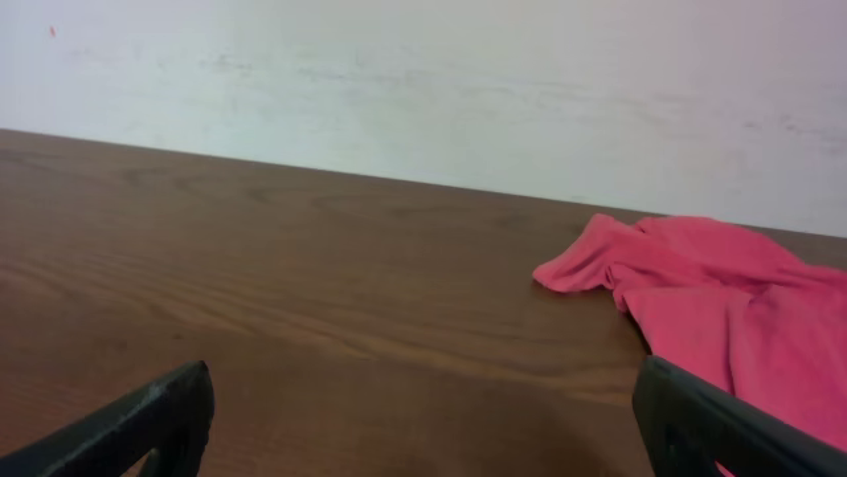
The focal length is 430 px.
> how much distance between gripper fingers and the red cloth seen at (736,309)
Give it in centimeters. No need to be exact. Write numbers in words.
Thirty-five centimetres
